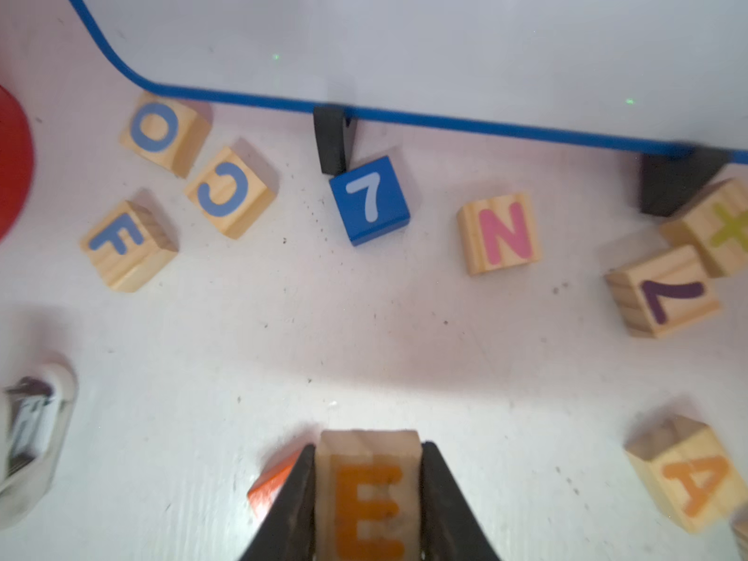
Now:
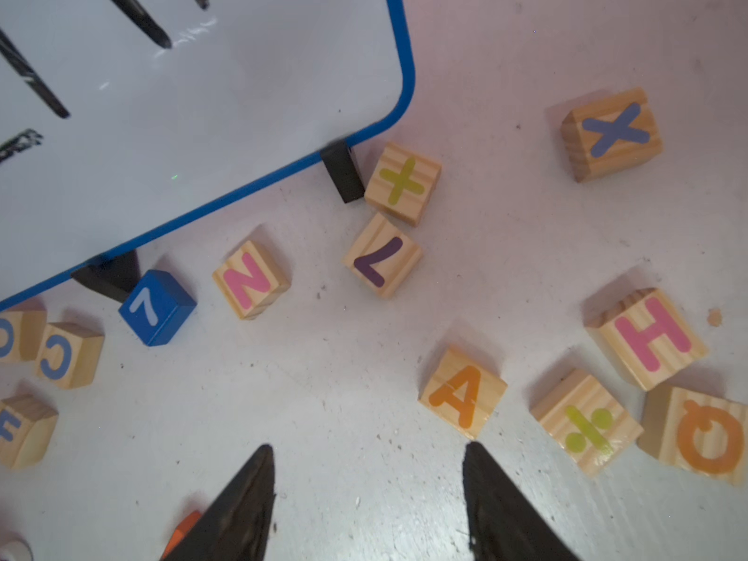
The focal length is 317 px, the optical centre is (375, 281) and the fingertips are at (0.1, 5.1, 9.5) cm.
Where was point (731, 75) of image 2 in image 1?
out of view
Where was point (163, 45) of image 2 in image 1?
out of view
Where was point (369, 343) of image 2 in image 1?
[591, 369]
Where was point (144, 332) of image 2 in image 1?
[351, 222]
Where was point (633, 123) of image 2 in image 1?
out of view
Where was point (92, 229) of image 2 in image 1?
[359, 80]
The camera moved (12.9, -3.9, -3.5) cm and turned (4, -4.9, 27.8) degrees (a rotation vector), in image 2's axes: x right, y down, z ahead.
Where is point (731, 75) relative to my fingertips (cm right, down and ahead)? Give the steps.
Same point in image 1: out of view, so can't triangulate
Depth by eye ≈ 15.7 cm
Right of the camera ≈ 17.7 cm
Down from the camera ≈ -9.5 cm
Offset = (right, down, depth) - fingertips = (17.7, -9.5, 15.7) - (0.1, 5.1, 9.5) = (17.6, -14.6, 6.2) cm
Between the fingers? no
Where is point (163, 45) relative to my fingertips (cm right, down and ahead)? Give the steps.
Same point in image 1: out of view, so can't triangulate
Depth by eye ≈ 12.2 cm
Right of the camera ≈ -8.2 cm
Down from the camera ≈ -8.5 cm
Offset = (right, down, depth) - fingertips = (-8.2, -8.5, 12.2) - (0.1, 5.1, 9.5) = (-8.3, -13.6, 2.7) cm
Between the fingers? no
